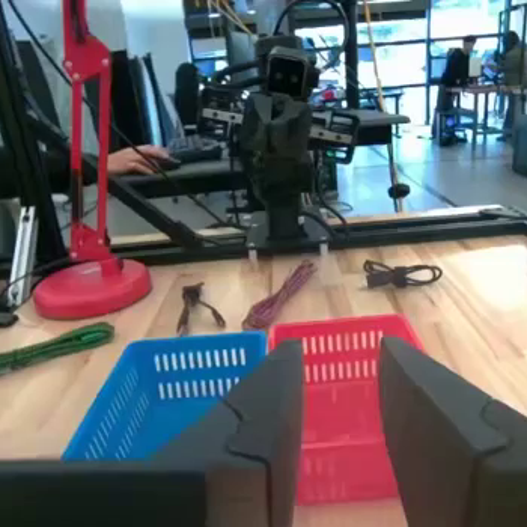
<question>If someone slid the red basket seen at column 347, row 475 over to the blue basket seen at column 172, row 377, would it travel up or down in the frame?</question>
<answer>up</answer>
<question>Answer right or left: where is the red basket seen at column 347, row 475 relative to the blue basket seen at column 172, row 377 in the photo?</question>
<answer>right</answer>
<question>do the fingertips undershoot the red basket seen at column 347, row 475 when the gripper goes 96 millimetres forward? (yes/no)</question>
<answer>Yes.</answer>
